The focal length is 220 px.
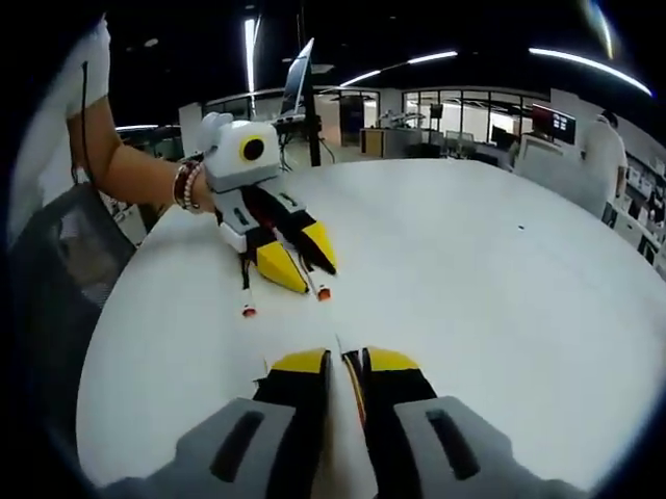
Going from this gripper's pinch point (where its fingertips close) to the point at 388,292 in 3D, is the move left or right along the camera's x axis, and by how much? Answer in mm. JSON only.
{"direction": "right", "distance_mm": 26}

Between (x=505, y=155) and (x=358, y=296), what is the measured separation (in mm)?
4644

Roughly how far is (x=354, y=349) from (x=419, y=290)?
75 millimetres

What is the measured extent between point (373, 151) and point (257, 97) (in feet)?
12.616

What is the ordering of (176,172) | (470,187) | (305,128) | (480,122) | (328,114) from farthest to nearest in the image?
(328,114)
(480,122)
(305,128)
(470,187)
(176,172)

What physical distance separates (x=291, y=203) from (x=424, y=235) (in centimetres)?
15.1

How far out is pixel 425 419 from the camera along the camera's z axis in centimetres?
4.5

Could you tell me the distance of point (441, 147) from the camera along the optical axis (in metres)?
4.359

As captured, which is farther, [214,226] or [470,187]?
[470,187]

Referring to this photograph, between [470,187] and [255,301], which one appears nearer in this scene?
[255,301]

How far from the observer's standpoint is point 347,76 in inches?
190.32

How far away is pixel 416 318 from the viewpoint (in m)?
0.145

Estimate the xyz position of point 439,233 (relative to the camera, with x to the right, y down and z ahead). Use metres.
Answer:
(0.118, -0.023, 0.245)

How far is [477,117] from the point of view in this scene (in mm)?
4008

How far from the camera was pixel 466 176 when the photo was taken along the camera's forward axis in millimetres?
515

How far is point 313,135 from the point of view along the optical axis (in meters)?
0.671

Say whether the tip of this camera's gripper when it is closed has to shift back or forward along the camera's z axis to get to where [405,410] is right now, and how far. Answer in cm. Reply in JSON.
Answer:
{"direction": "back", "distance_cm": 7.7}

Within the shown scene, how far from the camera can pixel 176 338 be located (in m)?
0.127

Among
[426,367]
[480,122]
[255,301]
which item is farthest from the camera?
[480,122]

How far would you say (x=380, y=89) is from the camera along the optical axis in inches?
204.35

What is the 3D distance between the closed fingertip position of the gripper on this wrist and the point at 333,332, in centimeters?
2.1

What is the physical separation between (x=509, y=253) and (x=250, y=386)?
282 millimetres

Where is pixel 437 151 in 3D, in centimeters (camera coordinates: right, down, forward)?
(212.0, -222.5, 414.1)

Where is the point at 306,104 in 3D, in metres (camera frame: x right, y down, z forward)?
(-0.096, -0.407, 0.500)

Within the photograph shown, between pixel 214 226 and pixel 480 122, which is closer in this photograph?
pixel 214 226

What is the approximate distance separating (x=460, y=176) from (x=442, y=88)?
6.370 m

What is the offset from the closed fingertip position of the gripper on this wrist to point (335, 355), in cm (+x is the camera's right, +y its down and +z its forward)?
(-1.5, 0.8, -0.3)
